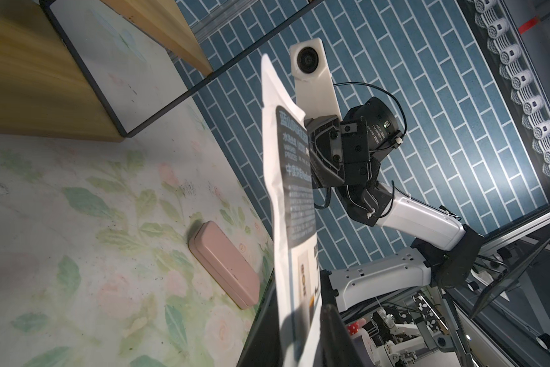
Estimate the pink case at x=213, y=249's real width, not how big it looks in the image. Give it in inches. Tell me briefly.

The pink case at x=213, y=249: about 2.5 inches.

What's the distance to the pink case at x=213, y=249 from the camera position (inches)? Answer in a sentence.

The camera is 14.4 inches from the pink case at x=213, y=249.

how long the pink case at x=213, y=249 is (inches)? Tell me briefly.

6.3 inches end to end.

